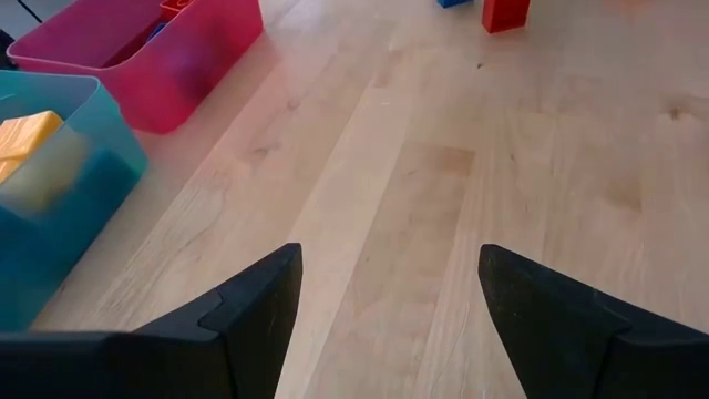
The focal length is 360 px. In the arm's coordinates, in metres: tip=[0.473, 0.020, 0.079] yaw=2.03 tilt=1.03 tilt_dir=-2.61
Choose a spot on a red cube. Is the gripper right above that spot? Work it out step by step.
Red cube: pixel (513, 17)
Where the gripper would land: (398, 347)
Offset right in the picture ≈ 0.114 m
Offset up in the picture ≈ 0.255 m
Picture right, in the arm's axes = (cos(yaw), sin(yaw)) = (cos(2.03), sin(2.03)) = (-0.443, 0.896)
Picture up, in the arm's axes = (-sin(yaw), cos(yaw)) = (-0.896, -0.443)
Move = offset right · picture right + offset up · picture up = 0.114 · (-0.443, 0.896) + 0.255 · (-0.896, -0.443) = (-0.279, -0.011) m
Goal = tip + move = (0.473, 0.020) + (-0.279, -0.011) = (0.194, 0.009) m
Distance to move = √((-0.279)² + (-0.011)²) = 0.279 m
Lined up (within 0.02 m)? 0.279 ≥ 0.02, so no
